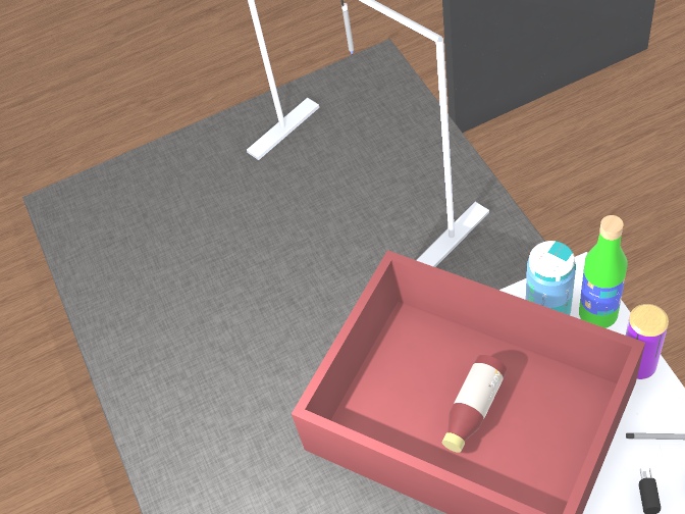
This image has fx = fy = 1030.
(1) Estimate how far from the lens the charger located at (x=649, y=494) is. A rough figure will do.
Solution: Looks like 1.4 m.
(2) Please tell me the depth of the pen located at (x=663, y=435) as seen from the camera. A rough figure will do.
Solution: Around 1.5 m.
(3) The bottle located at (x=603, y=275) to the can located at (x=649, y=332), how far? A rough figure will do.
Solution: Approximately 0.1 m.
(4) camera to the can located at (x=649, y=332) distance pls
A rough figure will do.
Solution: Its depth is about 1.4 m.
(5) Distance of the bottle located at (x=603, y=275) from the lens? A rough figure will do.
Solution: It's 1.5 m away.
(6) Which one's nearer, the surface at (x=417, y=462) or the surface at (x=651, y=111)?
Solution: It looks like the surface at (x=417, y=462) is nearer.
